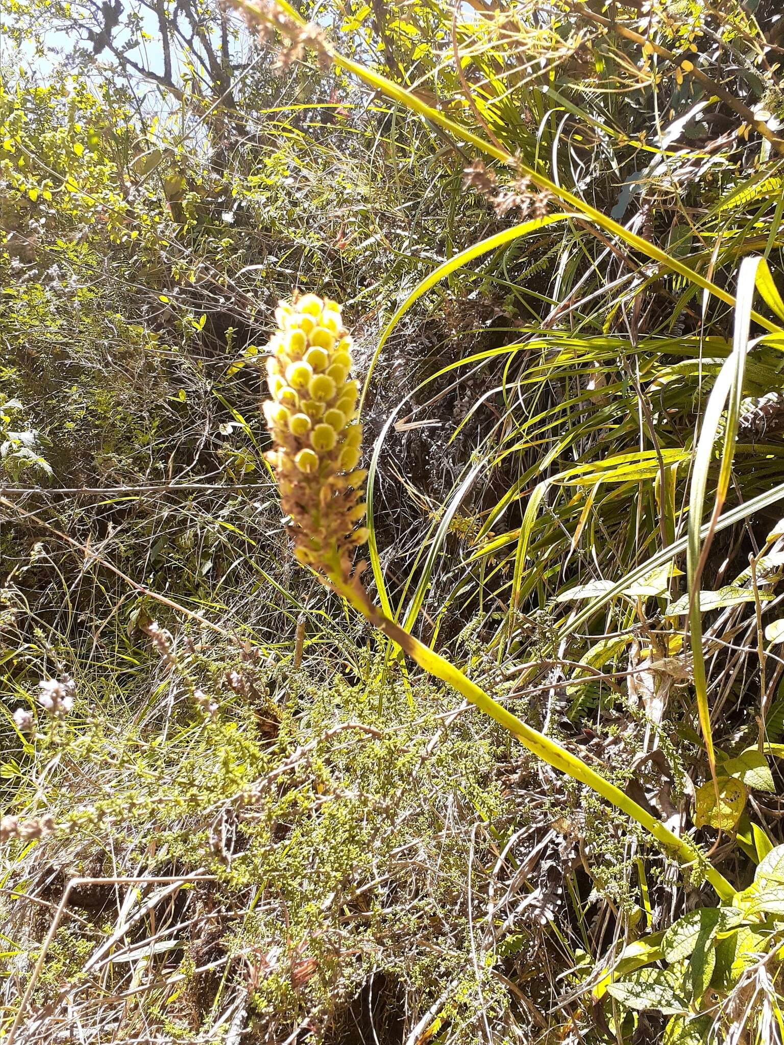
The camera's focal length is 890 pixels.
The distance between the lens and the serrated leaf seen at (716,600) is 0.451 m.
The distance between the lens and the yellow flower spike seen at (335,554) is 0.276 m.
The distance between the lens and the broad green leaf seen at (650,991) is 0.414 m.
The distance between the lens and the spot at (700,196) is 0.615 m.
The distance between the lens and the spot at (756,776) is 0.443 m.
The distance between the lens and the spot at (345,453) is 0.283 m.
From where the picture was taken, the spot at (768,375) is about 0.531 m away.
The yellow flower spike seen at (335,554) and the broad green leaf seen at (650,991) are 0.286 m apart.
